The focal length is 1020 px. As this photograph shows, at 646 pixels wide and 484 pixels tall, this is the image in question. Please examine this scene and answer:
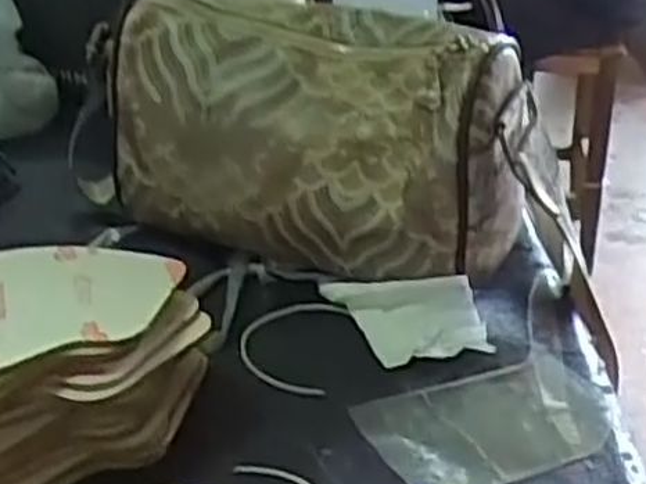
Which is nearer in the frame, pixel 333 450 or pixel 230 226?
pixel 333 450

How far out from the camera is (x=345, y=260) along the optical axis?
54.9 cm

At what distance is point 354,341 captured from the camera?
1.707 ft

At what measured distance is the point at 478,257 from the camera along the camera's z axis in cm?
54.5

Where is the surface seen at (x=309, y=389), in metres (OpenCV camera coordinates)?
(-0.006, 0.071, 0.489)

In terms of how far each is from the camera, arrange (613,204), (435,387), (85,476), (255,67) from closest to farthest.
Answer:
(85,476) → (435,387) → (255,67) → (613,204)

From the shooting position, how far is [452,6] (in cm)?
122.3

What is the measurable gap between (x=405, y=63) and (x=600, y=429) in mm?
214

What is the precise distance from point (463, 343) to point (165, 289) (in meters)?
0.158

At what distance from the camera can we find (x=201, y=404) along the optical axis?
485mm

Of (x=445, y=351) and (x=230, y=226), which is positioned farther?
(x=230, y=226)

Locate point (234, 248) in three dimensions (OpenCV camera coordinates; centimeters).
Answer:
(-5.0, 0.4, 58.9)

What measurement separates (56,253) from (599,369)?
27.3 centimetres

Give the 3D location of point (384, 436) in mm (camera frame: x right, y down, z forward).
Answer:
(28, 87, 454)

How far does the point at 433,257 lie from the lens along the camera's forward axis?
1.745ft

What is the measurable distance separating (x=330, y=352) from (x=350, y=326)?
2.4 centimetres

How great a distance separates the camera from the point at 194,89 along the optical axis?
56.7 cm

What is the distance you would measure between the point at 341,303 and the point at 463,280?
0.066 m

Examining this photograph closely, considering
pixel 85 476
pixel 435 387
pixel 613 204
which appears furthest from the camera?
pixel 613 204

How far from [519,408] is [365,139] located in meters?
0.161

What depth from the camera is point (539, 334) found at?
0.530m

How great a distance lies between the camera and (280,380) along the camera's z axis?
1.638ft

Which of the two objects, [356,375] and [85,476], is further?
[356,375]
